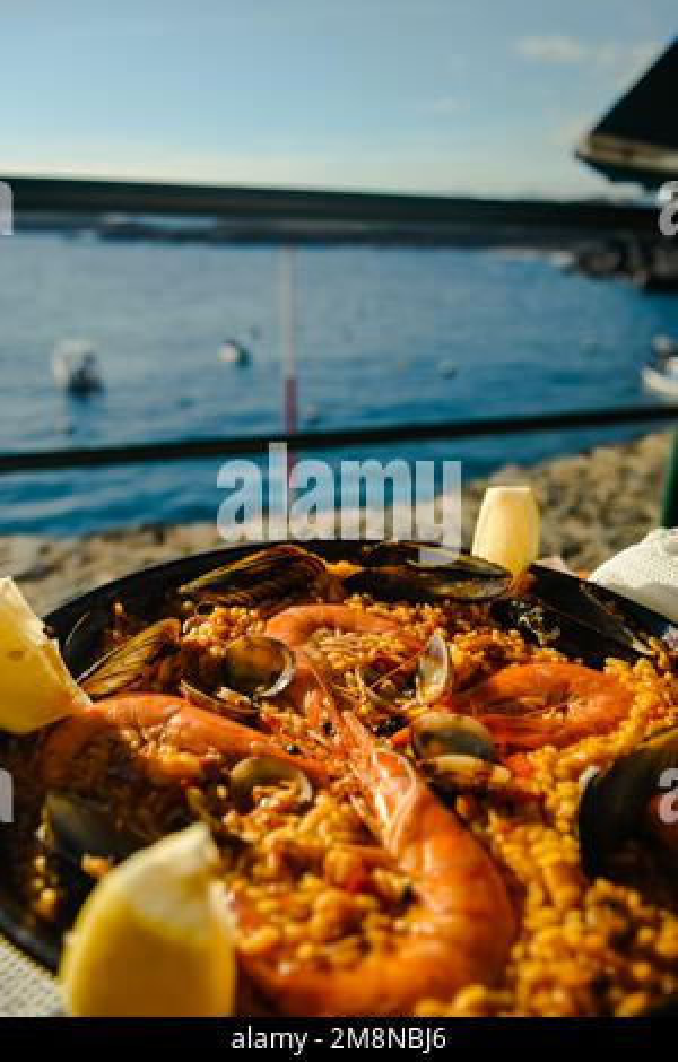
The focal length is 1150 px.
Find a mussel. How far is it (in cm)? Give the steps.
Location: (426, 575)
Edges: (349, 577), (509, 579)
Apparent size = sqrt((509 - 349)**2 + (579 - 577)**2) = 160 px
True size ~ 7.8 cm
Depth = focal length * true size / apparent size = 1150 * 7.8 / 160 = 56.1 cm
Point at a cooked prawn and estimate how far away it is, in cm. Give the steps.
Location: (435, 916)
Edges: (378, 1015), (432, 794)
Apparent size = sqrt((432 - 378)**2 + (1015 - 794)**2) = 228 px
True size ~ 7.2 cm
Depth = focal length * true size / apparent size = 1150 * 7.2 / 228 = 36.3 cm
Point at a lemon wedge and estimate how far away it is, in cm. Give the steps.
Location: (154, 936)
Edges: (102, 1015), (213, 843)
Apparent size = sqrt((213 - 102)**2 + (1015 - 843)**2) = 205 px
True size ~ 5.5 cm
Depth = focal length * true size / apparent size = 1150 * 5.5 / 205 = 30.9 cm
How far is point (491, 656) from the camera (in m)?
0.510
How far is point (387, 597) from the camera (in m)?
0.562
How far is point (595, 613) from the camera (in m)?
0.530
